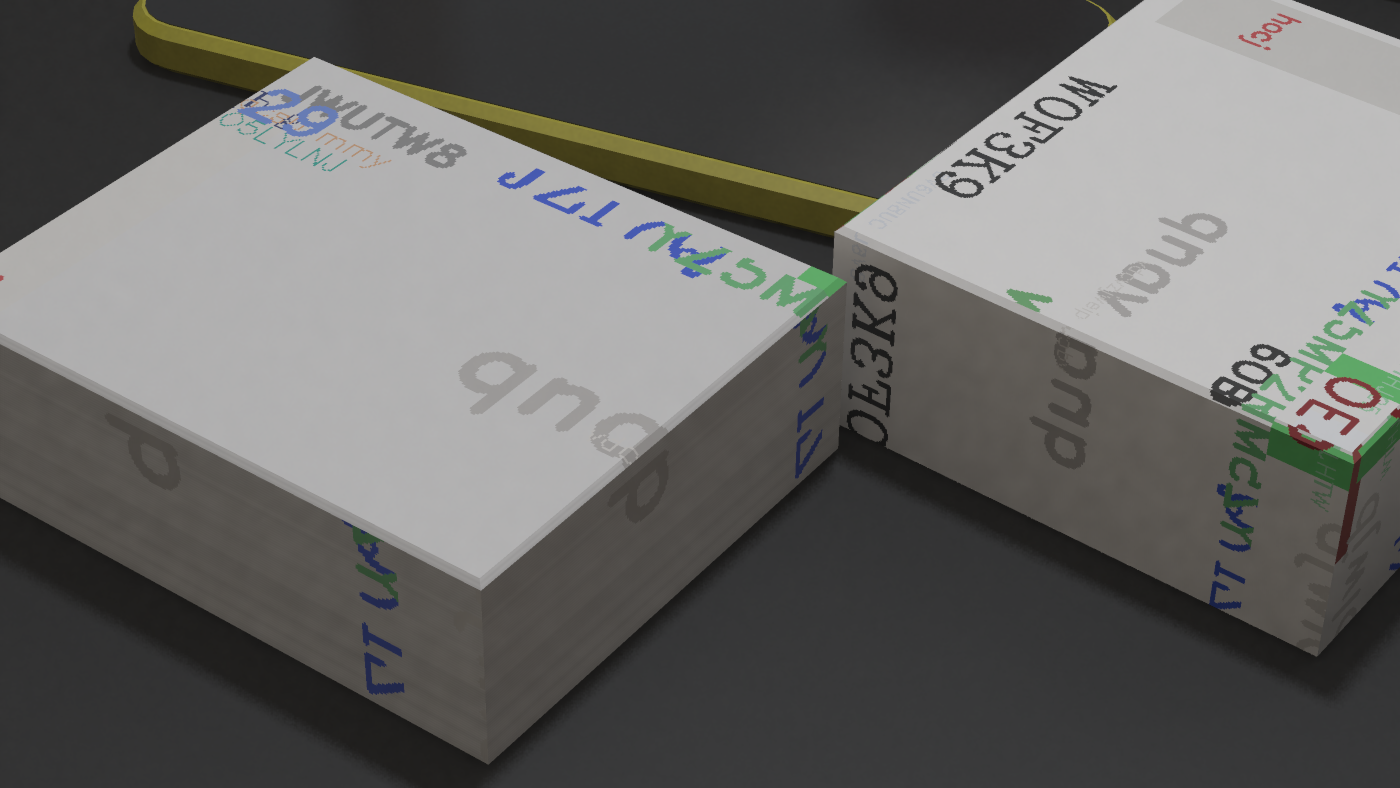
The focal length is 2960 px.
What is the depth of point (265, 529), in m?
0.338
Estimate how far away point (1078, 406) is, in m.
0.355
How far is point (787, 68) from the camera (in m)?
0.439
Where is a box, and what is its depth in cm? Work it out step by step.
Pixel: (408, 395)
Edges: (81, 203), (721, 552)
Span in pixels = sqrt((721 - 81)**2 + (552 - 203)**2) = 729 px
Real span ~ 9.2 cm
Depth = focal length * real span / span in pixels = 2960 * 9.2 / 729 = 37.4 cm
